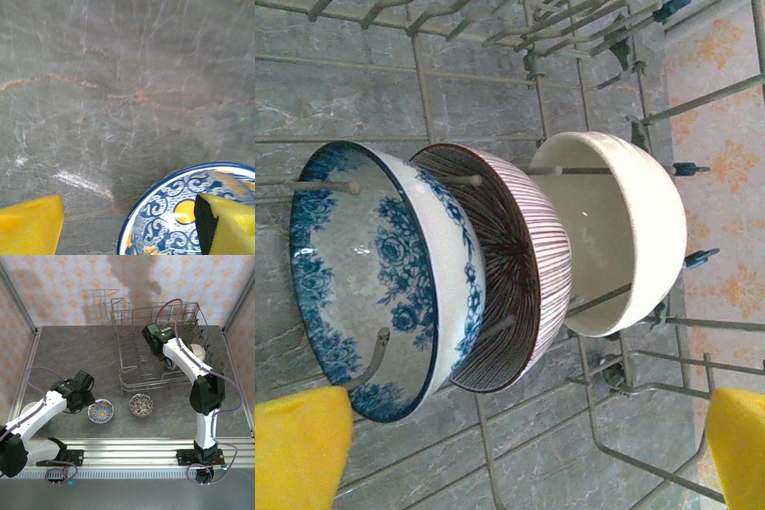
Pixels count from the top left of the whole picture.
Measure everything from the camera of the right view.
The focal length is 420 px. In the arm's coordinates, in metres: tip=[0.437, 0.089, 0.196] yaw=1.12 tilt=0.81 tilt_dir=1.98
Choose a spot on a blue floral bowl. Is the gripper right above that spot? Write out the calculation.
Blue floral bowl: at (376, 276)
Where the gripper would land: (430, 372)
Error right in the image ≈ 0.003 m
Error up in the image ≈ 0.038 m
Image right, in the arm's axes = (cos(yaw), sin(yaw)) = (cos(1.12), sin(1.12)) = (0.436, 0.900)
Image up, in the arm's axes = (-sin(yaw), cos(yaw)) = (-0.900, 0.436)
Move = error right * image right + error up * image up = 0.003 * (0.436, 0.900) + 0.038 * (-0.900, 0.436) = (-0.033, 0.019) m
Target = tip + move = (0.437, 0.089) + (-0.033, 0.019) = (0.404, 0.108) m
Length of the move = sqrt((-0.033)^2 + 0.019^2) = 0.038 m
Lined up (within 0.02 m)? 0.038 >= 0.02, so no
